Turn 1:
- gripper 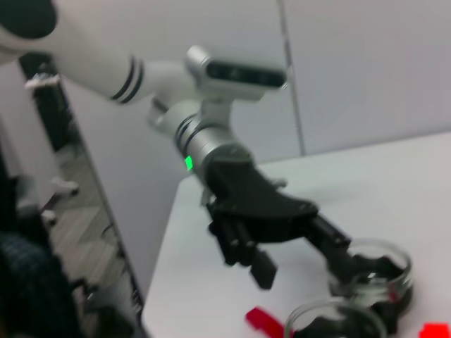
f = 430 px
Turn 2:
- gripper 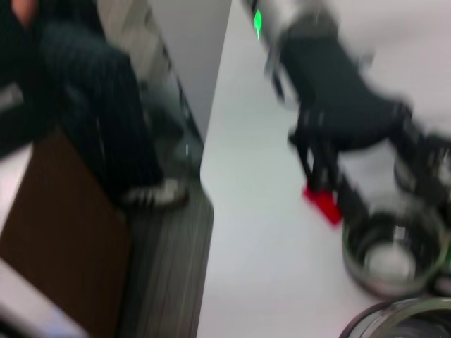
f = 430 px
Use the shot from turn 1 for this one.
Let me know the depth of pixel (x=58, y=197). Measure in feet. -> ~9.6 feet.
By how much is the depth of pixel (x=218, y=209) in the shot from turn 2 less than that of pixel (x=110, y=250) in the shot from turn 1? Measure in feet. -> 5.5 feet.
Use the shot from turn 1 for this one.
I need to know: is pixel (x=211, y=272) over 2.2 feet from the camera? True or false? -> False.
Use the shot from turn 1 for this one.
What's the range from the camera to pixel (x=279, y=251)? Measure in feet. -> ~1.7 feet.
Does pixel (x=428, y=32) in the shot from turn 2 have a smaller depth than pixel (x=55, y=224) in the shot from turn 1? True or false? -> True.
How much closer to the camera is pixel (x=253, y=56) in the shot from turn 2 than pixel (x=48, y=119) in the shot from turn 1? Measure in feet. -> 8.0 feet.
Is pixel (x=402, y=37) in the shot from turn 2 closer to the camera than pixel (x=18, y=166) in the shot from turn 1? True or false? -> True.
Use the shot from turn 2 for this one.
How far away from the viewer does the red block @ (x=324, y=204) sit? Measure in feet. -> ~1.3 feet.
